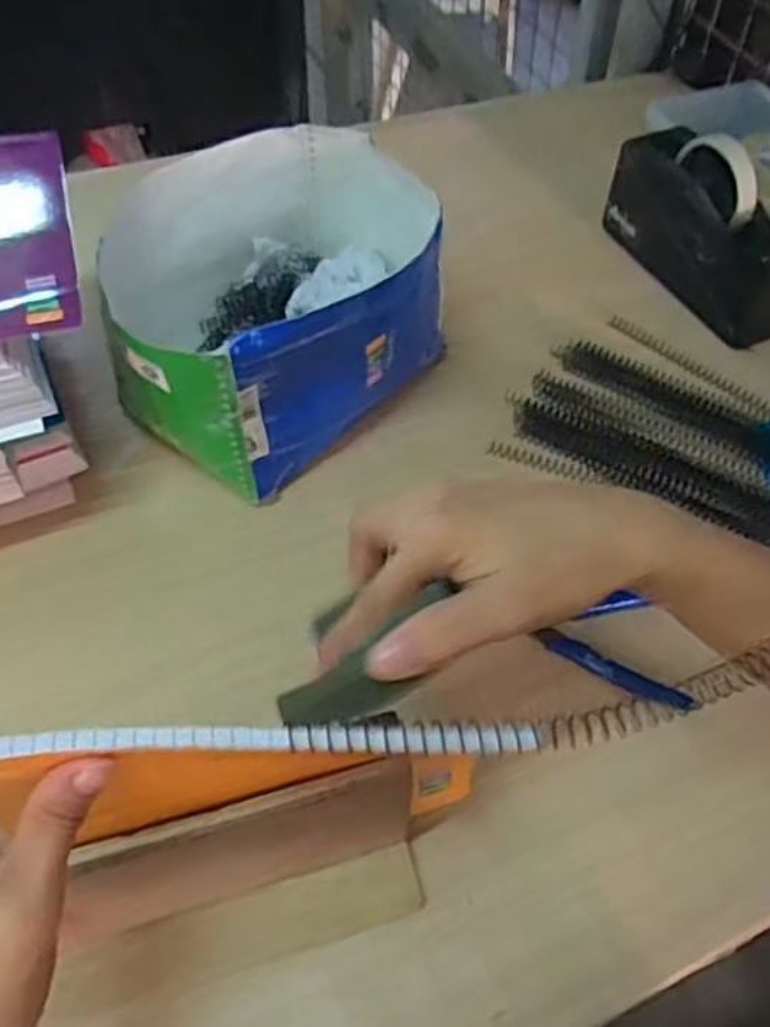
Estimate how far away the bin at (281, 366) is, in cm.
61.4
